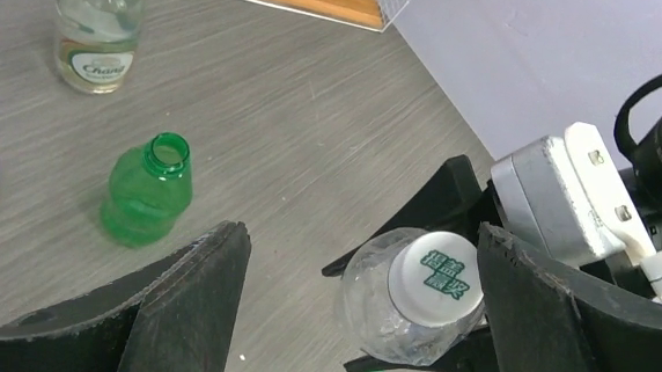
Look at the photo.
Measuring horizontal pixel position from the image's left edge, is the white cap at pixel (x=435, y=291) nearer to that edge than the green bottle at pixel (x=151, y=183)?
Answer: no
To make the green bottle at pixel (x=151, y=183) as far from the camera as the white cap at pixel (x=435, y=291), which way would the green bottle at pixel (x=151, y=183) need to move, away from the camera or toward the camera?
Answer: toward the camera
Knock the green bottle at pixel (x=151, y=183) into the white cap at pixel (x=435, y=291): which way does the white cap at pixel (x=435, y=291) go on camera, left or right?
Answer: right
Would the green bottle at pixel (x=151, y=183) need a longer hook than the white cap at pixel (x=435, y=291) to pull it in to the camera?
Answer: yes
